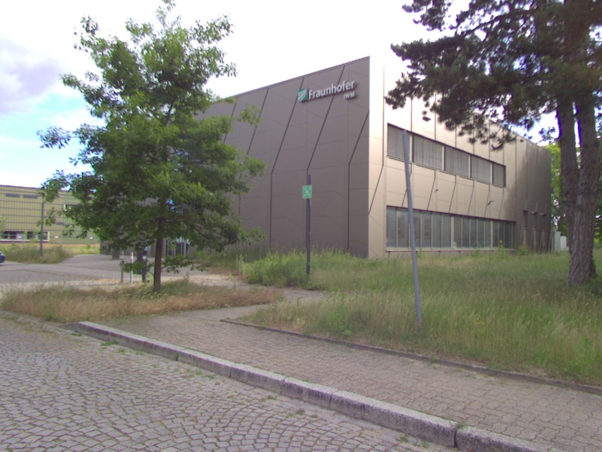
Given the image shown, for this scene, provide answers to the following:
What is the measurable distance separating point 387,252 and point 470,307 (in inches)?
531

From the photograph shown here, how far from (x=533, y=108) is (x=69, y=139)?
31.1 ft

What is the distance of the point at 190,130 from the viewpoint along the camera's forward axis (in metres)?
11.1

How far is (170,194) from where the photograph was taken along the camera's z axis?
10070mm

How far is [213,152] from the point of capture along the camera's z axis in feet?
38.4

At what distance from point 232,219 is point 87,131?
12.8 ft

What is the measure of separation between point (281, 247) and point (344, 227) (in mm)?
4288

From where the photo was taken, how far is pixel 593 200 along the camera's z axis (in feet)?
38.4

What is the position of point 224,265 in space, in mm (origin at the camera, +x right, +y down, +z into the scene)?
(-3661, 1844, 23280)

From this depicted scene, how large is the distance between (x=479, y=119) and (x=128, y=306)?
7880 mm

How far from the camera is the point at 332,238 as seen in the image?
23.9m

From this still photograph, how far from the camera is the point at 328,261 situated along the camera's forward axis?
1847 cm

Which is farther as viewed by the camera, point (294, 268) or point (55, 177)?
point (294, 268)

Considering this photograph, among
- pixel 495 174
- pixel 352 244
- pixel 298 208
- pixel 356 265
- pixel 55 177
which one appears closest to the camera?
pixel 55 177

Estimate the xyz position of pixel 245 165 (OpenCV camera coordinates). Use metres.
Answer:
(-1.47, -1.56, 12.78)

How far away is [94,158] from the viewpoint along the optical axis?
11.1 metres

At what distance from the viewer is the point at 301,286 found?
15219 millimetres

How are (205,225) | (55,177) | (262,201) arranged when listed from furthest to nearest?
(262,201) → (205,225) → (55,177)

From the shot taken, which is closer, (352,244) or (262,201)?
(352,244)

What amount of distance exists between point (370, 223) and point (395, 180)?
2674 mm

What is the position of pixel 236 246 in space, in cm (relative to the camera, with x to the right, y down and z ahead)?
(-169, 52, 1271)

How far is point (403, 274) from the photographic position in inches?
669

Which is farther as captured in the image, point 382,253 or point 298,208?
point 298,208
